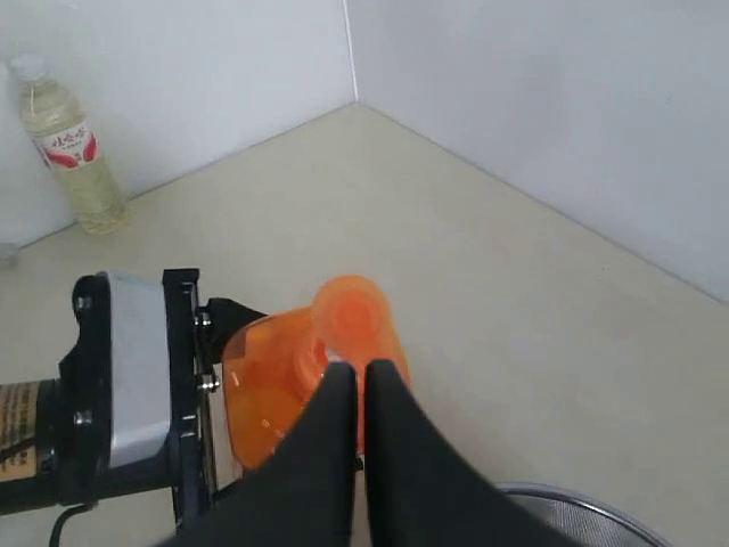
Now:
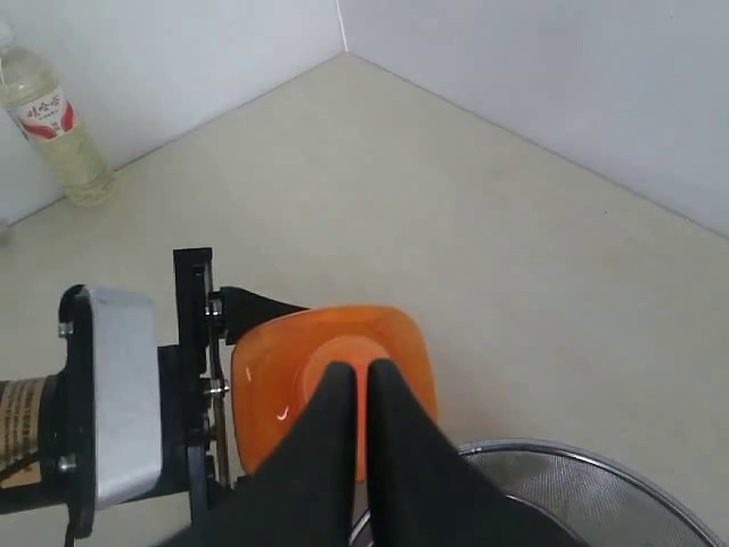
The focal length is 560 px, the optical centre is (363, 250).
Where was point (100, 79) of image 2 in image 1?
[123, 114]
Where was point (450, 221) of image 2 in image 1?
[454, 269]
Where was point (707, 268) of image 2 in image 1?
[699, 328]
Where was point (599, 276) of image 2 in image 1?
[597, 330]
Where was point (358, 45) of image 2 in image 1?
[368, 95]
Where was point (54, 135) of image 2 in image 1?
[75, 164]
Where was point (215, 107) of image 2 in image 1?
[229, 146]
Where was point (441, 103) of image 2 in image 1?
[446, 155]
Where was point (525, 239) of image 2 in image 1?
[526, 291]
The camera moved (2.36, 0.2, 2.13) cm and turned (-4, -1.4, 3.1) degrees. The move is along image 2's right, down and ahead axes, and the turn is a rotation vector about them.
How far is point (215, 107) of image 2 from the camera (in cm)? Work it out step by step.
Match in image 1: (229, 146)
Lens distortion: small
Corrected for the turn = (229, 146) rotated by (4, 1.4, -3.1) degrees = (235, 113)
Disparity in x = 235 - 215 = 20 px
Pixels from centre = 235 - 363 = -128 px
Depth = (focal length * move right - pixels from centre * move ahead) / disparity = (560 * 2.36 - (-128) * 2.13) / 20 = (1321.6 - (-272.64)) / 20 = 1594.24 / 20 = 79.7 cm
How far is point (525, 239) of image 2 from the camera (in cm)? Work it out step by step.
Match in image 1: (526, 291)
Lens distortion: small
Corrected for the turn = (526, 291) rotated by (4, 1.4, -3.1) degrees = (542, 243)
Disparity in x = 542 - 525 = 17 px
Pixels from centre = 542 - 363 = 179 px
Depth = (focal length * move right - pixels from centre * move ahead) / disparity = (560 * 2.36 - 179 * 2.13) / 17 = (1321.6 - 381.27) / 17 = 940.33 / 17 = 55.3 cm
